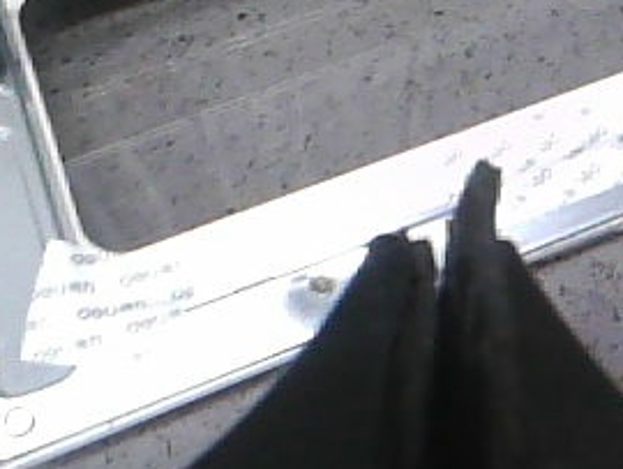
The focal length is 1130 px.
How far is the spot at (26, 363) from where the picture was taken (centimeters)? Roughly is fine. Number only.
28
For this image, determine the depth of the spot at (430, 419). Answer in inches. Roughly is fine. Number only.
4
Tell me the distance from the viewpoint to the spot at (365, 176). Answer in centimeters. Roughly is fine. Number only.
30
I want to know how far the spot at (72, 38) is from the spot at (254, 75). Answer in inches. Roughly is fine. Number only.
2
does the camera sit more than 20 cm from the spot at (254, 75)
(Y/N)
Y
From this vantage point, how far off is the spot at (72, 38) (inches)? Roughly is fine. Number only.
14
